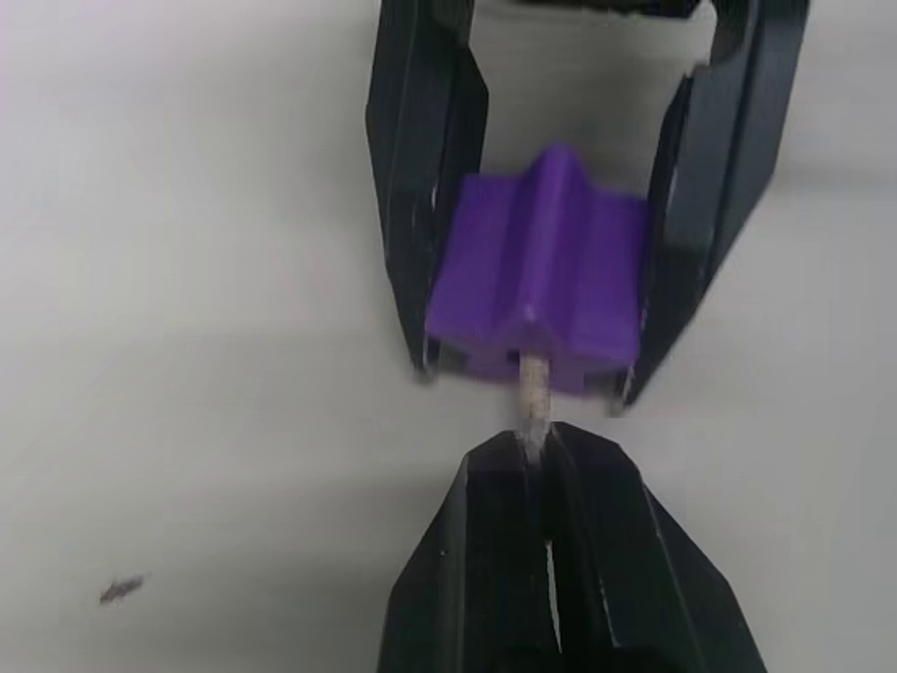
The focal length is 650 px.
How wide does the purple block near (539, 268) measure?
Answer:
roughly 1.2 inches
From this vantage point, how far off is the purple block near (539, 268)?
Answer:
roughly 3.6 inches
